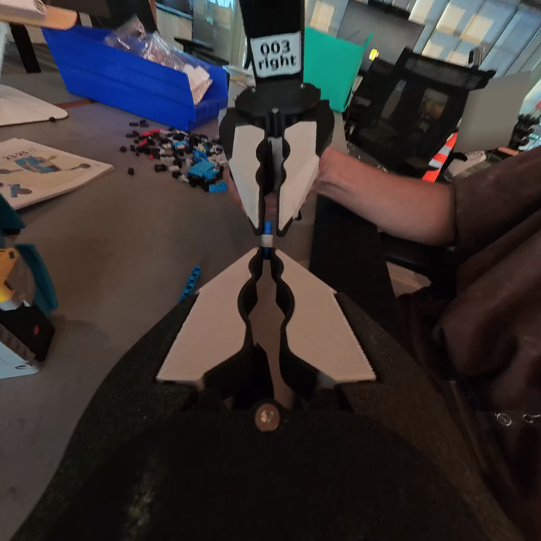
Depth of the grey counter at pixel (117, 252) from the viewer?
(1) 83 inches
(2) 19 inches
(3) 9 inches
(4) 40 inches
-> 3
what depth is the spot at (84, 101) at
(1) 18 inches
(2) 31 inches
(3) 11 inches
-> 1
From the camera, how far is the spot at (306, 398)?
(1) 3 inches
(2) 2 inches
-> 1
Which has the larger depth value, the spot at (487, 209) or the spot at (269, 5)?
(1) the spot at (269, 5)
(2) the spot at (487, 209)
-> 2
